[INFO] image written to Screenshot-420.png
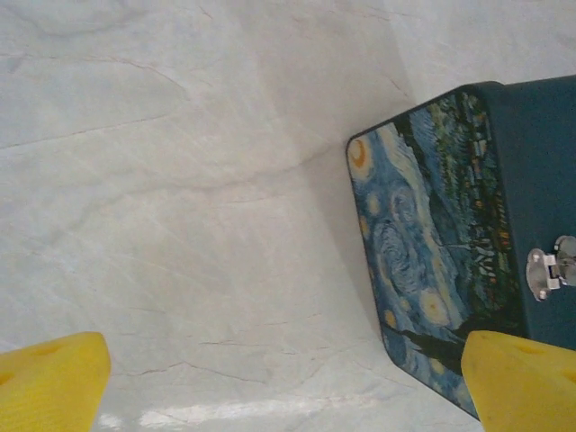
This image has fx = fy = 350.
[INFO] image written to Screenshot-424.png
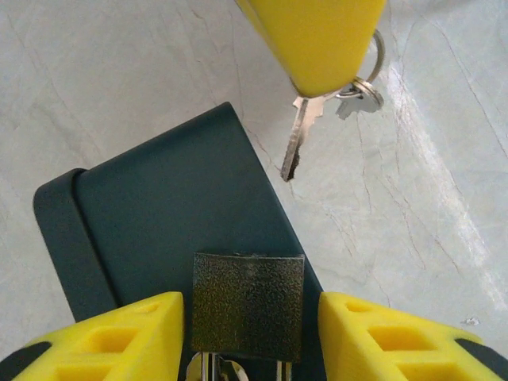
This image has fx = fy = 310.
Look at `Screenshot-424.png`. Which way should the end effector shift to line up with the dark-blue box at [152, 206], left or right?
left
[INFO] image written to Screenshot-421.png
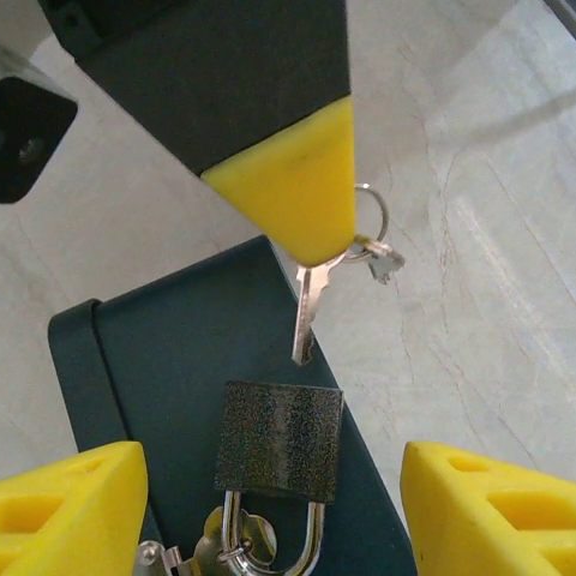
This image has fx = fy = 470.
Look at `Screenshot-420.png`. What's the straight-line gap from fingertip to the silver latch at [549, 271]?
12.8 centimetres
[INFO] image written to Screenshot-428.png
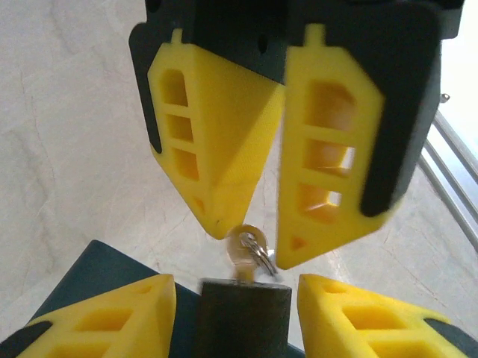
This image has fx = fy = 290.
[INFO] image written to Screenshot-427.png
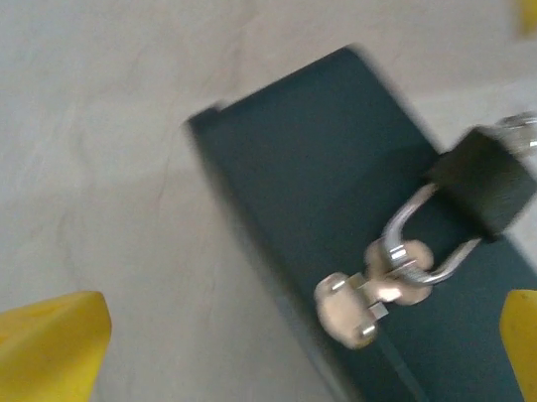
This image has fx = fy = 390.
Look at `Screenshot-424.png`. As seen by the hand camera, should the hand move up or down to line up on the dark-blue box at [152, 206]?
up
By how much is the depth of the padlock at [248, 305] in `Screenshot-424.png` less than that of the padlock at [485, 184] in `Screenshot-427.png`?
4.1 centimetres
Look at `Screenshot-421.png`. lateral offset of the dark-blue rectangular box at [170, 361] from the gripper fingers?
left 3.0 centimetres
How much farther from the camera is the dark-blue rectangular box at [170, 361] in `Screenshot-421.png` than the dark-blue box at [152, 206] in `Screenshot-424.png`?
3.1 centimetres
